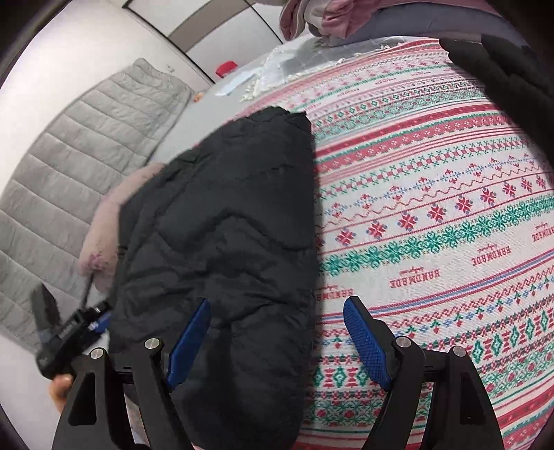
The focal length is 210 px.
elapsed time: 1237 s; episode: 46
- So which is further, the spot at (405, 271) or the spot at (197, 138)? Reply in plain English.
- Of the two, the spot at (405, 271) and the spot at (197, 138), the farther is the spot at (197, 138).
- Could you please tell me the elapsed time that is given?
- The elapsed time is 1237 s.
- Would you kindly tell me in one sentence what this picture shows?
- A gripper with blue-and-black fingers is positioned over a bed-like surface with a striped, patterned cover, where a piece of crumpled black fabric is lying.
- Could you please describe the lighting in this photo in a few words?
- Bright and fairly even
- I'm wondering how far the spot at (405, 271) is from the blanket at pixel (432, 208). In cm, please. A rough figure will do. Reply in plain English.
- The real-world distance between the blanket at pixel (432, 208) and the spot at (405, 271) is approximately 6 cm.
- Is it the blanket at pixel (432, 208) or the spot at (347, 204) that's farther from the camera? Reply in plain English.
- As for the blanket at pixel (432, 208) and the spot at (347, 204), the farther away is the spot at (347, 204).
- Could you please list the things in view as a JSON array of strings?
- ["black crumpled fabric", "striped patterned cover", "gripper fingers", "grey quilted item", "mauve fabric", "small red object", "black item at the right edge"]
